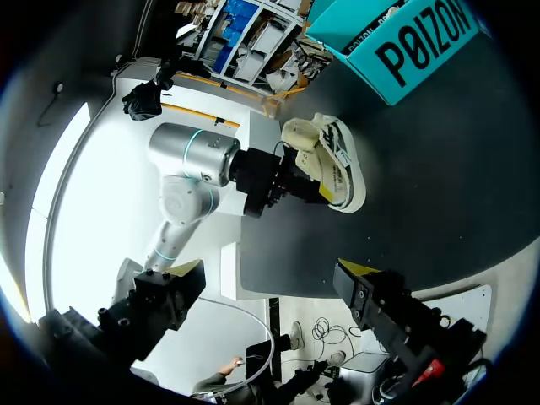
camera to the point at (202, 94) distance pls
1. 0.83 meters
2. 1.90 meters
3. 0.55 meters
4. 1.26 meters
2
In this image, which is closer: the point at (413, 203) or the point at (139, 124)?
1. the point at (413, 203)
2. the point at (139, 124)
1
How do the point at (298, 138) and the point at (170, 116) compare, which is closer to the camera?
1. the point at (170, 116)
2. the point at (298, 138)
2
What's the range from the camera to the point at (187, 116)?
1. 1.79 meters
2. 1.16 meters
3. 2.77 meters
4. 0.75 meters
1
